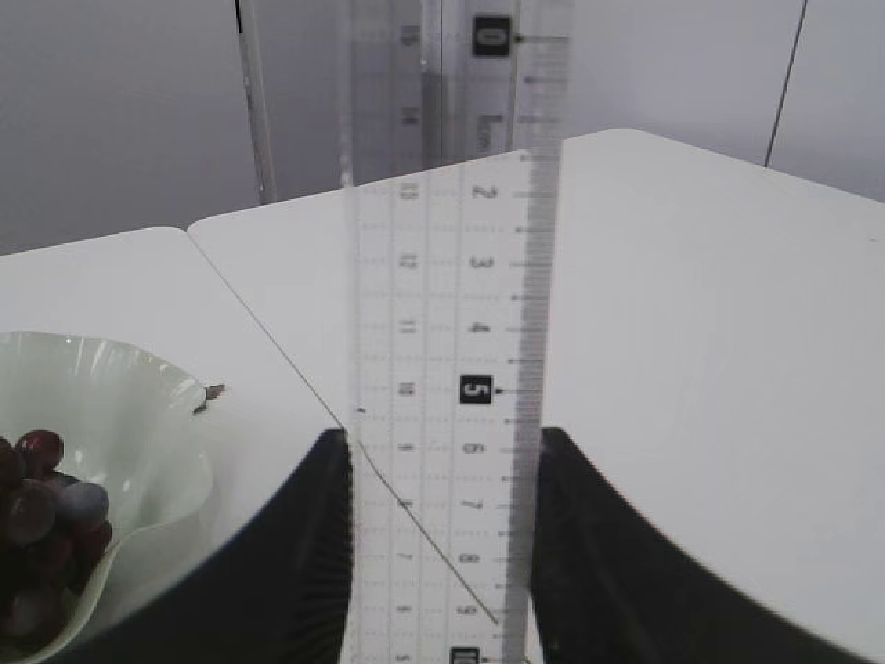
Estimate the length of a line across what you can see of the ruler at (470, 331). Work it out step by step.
Actual size ≈ 2.8 cm
Edges: (353, 330), (545, 333)
Size in pixels = √((545 - 353)² + (333 - 330)²) = 192 px
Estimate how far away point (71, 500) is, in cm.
24.4
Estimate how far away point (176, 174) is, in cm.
105.7
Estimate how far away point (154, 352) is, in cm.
46.0
